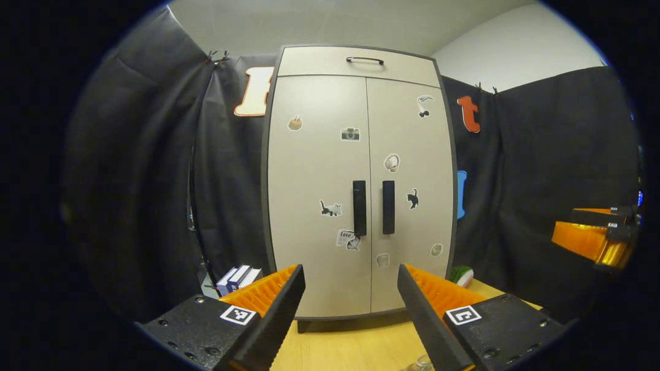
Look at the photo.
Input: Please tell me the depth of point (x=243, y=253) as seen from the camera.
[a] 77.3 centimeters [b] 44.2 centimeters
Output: a
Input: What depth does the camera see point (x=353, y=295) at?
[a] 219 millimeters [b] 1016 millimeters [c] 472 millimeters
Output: c
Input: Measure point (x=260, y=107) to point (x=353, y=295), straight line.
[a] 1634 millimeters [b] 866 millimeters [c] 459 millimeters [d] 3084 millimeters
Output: b
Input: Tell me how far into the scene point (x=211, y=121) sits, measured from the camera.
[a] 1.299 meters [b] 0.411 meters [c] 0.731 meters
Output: c
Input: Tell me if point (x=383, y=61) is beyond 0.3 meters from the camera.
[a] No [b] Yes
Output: b
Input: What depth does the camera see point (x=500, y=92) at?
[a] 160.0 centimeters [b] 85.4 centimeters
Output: b
